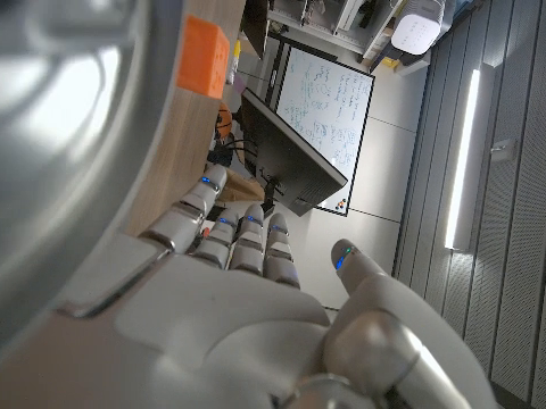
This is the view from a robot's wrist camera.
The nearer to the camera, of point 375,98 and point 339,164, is point 339,164.
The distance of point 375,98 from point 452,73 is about 0.65 meters.
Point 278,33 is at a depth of 2.28 meters.
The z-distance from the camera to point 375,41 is 2.21 meters.
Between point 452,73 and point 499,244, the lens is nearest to point 499,244.
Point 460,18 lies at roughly 2.17 meters from the camera.
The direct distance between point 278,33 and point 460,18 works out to 1.66 meters.
